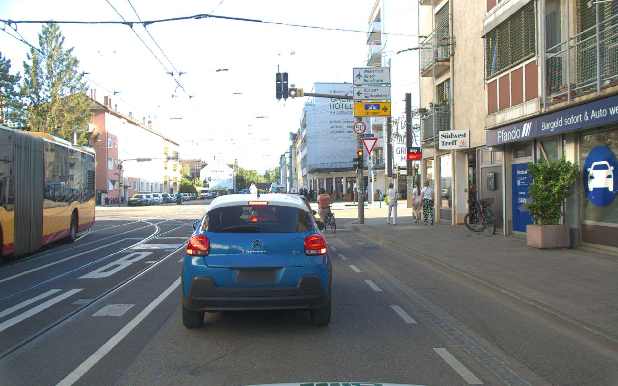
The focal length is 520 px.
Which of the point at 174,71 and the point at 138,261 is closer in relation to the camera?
the point at 138,261

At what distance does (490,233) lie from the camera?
15.3 meters

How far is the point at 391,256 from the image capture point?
39.7ft

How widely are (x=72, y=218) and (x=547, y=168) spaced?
1316cm

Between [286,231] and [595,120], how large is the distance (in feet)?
24.2

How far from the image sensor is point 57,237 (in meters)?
13.9

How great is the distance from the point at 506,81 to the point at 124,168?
6999cm

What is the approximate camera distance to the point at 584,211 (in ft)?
37.5

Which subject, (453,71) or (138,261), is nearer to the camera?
(138,261)

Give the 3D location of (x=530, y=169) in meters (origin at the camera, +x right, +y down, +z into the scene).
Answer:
(4.93, -0.45, 11.82)

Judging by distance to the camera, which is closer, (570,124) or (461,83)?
(570,124)

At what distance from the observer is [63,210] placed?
1446 centimetres

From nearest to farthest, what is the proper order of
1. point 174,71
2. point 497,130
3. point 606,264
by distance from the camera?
point 606,264
point 497,130
point 174,71

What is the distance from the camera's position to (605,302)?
6.42 metres

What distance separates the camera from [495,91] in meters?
14.3

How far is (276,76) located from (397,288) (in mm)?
15975

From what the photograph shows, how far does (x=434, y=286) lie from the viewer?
8.30 meters

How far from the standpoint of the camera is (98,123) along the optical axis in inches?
2695

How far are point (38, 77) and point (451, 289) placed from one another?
59.4 m

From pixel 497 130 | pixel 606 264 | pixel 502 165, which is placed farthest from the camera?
pixel 502 165

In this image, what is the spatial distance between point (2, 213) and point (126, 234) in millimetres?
8384

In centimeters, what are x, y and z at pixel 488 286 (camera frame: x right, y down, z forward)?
(272, 144, 808)

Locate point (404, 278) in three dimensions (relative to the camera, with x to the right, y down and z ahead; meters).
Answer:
(1.62, 1.52, 9.33)
